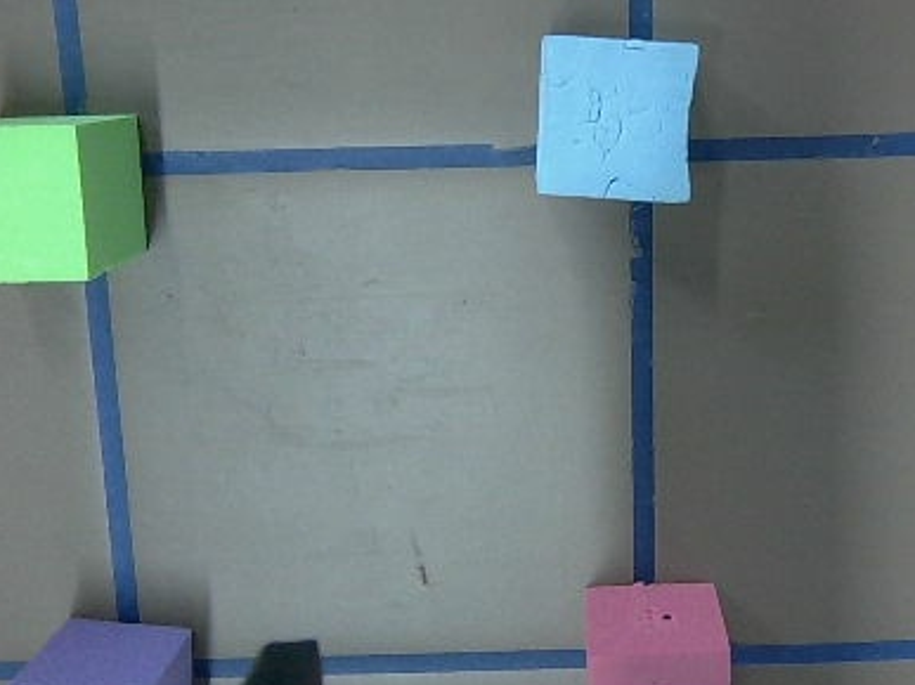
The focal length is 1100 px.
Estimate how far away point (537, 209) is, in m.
0.478
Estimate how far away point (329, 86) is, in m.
0.467
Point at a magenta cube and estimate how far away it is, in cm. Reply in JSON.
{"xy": [656, 638], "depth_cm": 46.8}
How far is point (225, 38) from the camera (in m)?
0.463
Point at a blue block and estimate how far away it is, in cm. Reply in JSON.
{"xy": [613, 102], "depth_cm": 41.1}
